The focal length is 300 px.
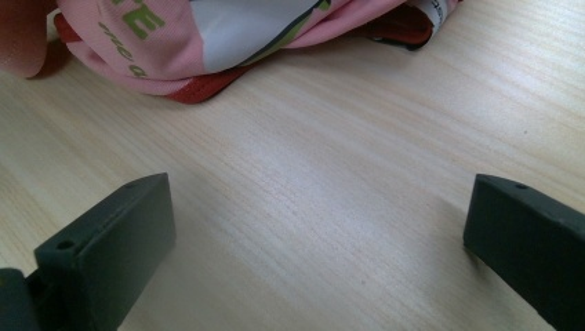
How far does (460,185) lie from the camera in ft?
0.347

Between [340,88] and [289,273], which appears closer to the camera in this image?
[289,273]

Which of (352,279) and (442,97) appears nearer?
(352,279)

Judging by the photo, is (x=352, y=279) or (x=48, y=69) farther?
(x=48, y=69)

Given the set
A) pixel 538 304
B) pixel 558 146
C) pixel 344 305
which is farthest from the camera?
pixel 558 146

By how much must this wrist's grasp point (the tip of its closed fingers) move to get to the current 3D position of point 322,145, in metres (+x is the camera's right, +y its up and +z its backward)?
(0.003, 0.014, -0.001)

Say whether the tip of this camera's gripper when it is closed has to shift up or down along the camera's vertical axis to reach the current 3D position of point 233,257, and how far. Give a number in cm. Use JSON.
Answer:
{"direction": "down", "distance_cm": 2.3}

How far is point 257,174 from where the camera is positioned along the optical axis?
0.354 ft

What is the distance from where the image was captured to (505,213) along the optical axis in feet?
0.224

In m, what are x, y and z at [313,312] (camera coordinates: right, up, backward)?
(0.006, -0.043, -0.088)

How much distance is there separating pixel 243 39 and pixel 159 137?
0.049 metres

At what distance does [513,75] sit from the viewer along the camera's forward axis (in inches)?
5.07

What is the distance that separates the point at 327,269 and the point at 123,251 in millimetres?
58

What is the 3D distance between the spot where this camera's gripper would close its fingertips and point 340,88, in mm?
42

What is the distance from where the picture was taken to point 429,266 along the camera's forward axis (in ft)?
0.307

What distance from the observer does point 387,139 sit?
11.4 centimetres

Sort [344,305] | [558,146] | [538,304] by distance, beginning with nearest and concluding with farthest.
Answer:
[538,304], [344,305], [558,146]

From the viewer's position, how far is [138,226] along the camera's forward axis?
0.066 m

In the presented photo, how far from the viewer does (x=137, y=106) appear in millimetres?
121

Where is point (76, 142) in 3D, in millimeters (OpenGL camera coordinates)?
(-82, 9, -114)

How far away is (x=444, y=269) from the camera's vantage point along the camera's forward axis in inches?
3.66

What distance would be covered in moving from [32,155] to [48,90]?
32 millimetres

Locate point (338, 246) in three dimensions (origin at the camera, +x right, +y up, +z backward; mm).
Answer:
(15, -26, -96)

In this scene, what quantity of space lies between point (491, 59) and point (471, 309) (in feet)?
0.350

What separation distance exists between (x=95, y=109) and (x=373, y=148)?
11.2cm

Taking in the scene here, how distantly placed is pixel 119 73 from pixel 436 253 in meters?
0.135

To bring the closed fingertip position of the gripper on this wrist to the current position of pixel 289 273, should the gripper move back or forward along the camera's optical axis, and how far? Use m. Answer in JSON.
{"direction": "back", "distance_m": 0.020}
